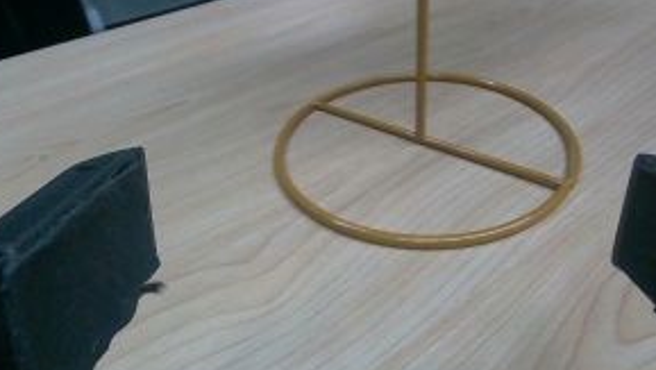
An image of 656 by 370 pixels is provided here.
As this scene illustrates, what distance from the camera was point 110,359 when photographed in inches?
7.04

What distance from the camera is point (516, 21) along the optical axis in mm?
394

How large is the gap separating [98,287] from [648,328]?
17.3 cm

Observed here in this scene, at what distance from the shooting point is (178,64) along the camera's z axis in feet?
1.266

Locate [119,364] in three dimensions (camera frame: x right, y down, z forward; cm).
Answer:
(-7.3, 6.3, 17.7)

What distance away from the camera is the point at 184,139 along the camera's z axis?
29.5cm

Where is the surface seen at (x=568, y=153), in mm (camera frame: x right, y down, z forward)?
(123, -16, 247)

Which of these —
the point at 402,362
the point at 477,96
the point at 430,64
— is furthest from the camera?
the point at 430,64

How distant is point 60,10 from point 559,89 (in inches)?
64.26

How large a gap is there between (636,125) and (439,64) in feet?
0.434

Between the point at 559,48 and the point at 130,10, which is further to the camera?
the point at 130,10

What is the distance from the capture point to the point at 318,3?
0.472m

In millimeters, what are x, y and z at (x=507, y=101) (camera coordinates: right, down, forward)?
(109, -51, 295)

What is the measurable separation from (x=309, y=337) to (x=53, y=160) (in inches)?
8.01

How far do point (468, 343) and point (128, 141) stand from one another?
22.7 cm

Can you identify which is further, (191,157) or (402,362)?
(191,157)

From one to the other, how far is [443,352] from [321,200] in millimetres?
94

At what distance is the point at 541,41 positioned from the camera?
358mm

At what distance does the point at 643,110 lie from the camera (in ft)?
0.898

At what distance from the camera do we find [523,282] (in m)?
0.188

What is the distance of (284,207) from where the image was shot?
0.776ft

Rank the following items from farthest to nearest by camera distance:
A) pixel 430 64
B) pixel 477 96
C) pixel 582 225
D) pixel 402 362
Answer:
pixel 430 64, pixel 477 96, pixel 582 225, pixel 402 362

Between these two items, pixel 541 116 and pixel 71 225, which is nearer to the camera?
pixel 71 225
